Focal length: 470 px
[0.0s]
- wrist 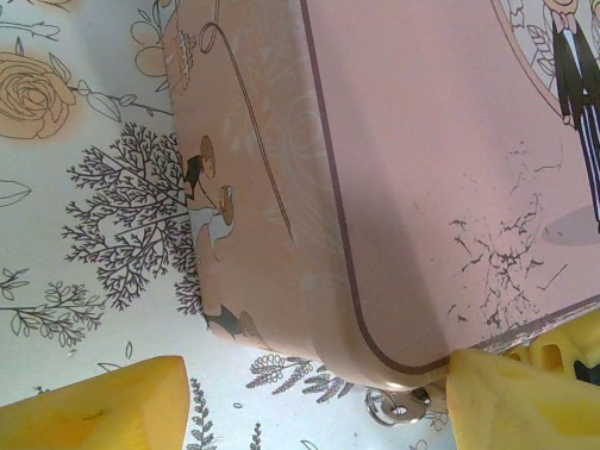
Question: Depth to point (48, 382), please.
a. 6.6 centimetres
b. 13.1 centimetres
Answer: b

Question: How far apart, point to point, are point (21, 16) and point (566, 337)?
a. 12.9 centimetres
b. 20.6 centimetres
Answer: b

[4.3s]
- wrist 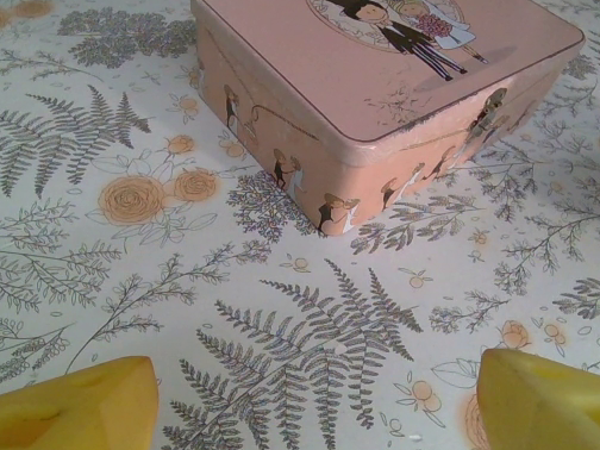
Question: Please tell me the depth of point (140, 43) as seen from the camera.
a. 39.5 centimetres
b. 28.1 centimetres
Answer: a

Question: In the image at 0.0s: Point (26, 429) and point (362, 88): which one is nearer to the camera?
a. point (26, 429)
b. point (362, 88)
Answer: a

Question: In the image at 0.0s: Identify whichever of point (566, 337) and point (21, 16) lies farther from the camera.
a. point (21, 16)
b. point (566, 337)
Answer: b

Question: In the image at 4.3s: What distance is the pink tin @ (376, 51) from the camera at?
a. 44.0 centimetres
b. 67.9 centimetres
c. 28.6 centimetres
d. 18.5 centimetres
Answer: c

